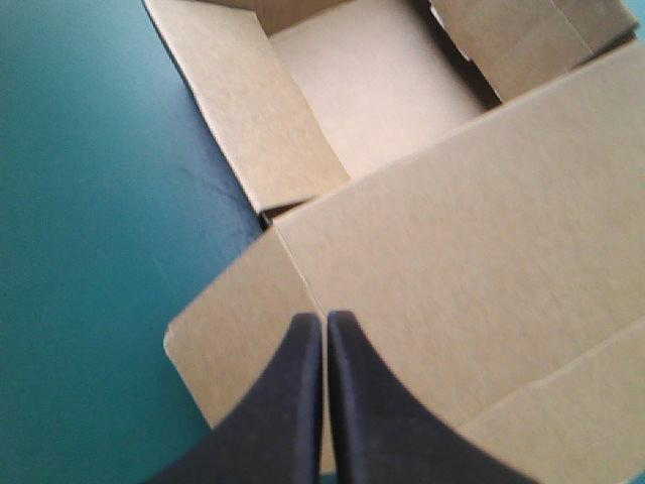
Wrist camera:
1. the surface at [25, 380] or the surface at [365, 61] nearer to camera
The surface at [25, 380]
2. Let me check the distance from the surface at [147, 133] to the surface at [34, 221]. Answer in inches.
About 4.5 inches
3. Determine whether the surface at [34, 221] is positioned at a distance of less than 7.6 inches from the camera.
Nope
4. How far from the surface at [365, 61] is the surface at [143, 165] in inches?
About 8.4 inches
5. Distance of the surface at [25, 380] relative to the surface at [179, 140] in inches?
About 8.5 inches
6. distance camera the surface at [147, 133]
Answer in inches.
About 16.8 inches
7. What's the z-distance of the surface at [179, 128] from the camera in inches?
About 16.8 inches
